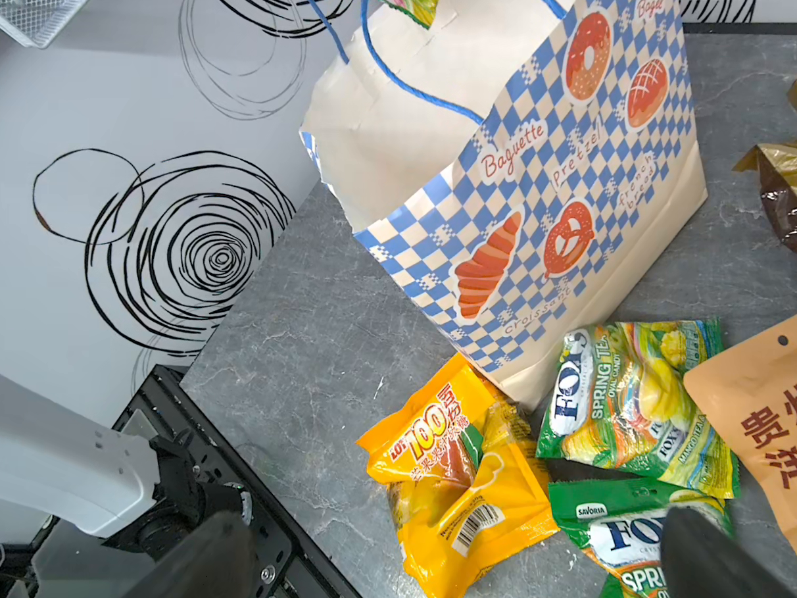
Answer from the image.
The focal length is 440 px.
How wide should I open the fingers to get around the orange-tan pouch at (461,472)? 13.5 centimetres
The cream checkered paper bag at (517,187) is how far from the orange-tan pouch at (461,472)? 22.9 centimetres
